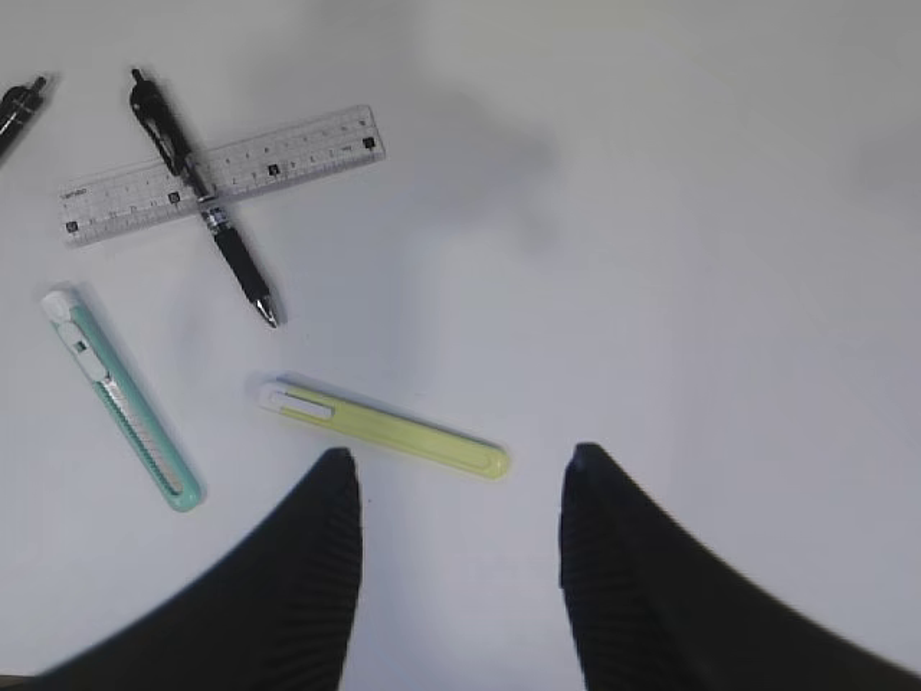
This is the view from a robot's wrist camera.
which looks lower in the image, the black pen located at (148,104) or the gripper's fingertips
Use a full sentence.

In the image, the gripper's fingertips appear lower than the black pen located at (148,104).

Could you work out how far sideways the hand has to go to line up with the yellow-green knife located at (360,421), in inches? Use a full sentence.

To line the gripper up with the yellow-green knife located at (360,421), it needs to move 1.8 inches to the left.

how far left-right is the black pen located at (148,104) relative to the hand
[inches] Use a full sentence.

The lateral offset of the black pen located at (148,104) from the gripper fingertips is 5.8 inches to the left.

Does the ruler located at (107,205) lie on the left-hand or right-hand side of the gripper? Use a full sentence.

With respect to the fingers, the ruler located at (107,205) is located on the left.

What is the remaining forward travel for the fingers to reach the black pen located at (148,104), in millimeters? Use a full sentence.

To be level with the black pen located at (148,104), the gripper must still advance 271 millimeters.

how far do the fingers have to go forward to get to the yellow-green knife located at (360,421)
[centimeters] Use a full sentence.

In the gripper's forward direction, the gap from the tips to the yellow-green knife located at (360,421) measures 20.1 centimeters.

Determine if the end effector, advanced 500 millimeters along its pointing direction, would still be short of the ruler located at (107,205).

No.

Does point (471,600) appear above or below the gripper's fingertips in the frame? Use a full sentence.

Point (471,600) appears below the gripper's fingertips in the frame.

